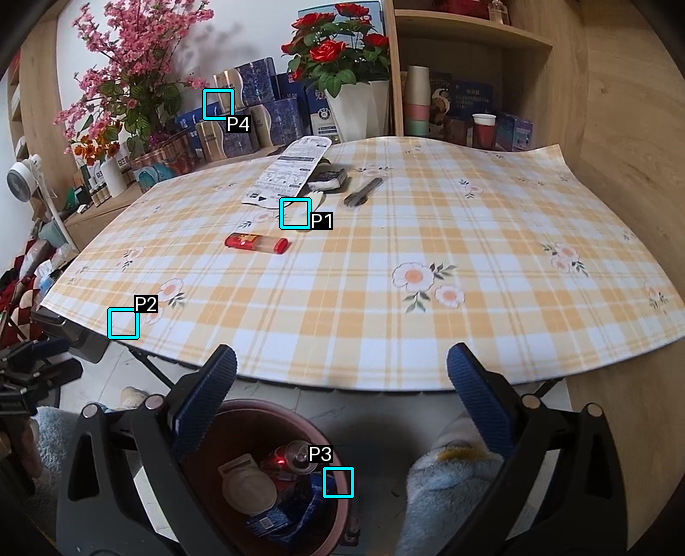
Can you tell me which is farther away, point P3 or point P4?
I'd go with point P4.
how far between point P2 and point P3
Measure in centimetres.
roughly 30.6cm
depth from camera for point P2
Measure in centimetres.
Maybe 22.6cm.
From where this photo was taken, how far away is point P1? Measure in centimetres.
Estimated at 35.2cm.
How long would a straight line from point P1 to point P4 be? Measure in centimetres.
83.1cm or so.
